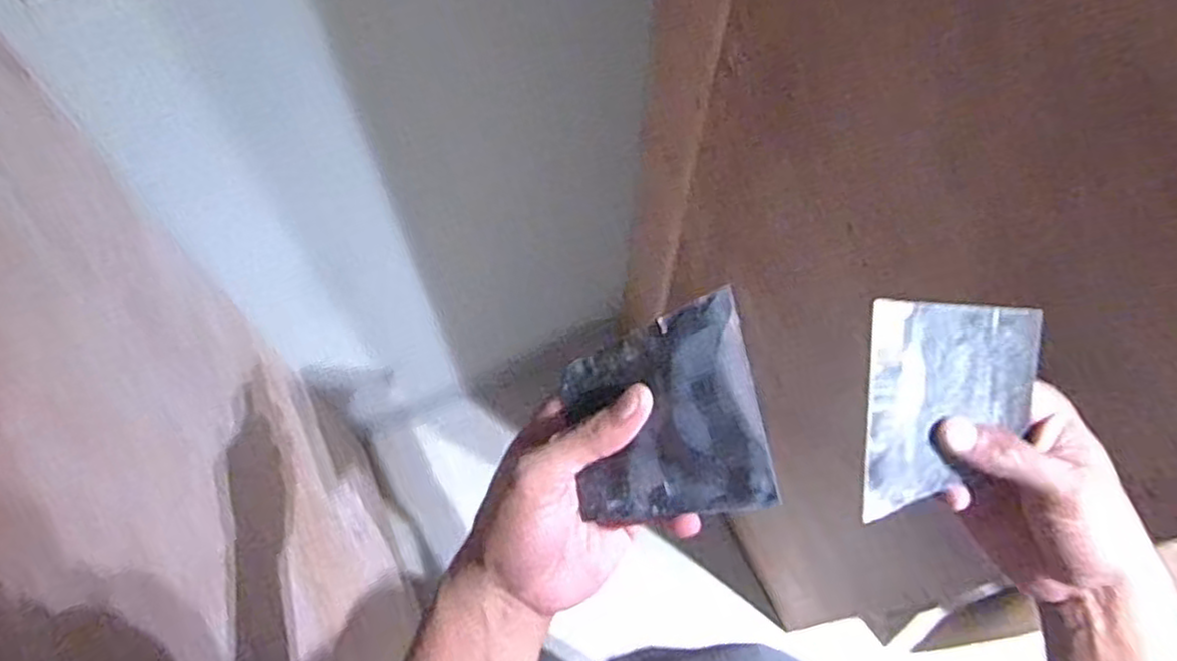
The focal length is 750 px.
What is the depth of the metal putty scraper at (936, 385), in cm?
37.7
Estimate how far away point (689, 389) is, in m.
0.349
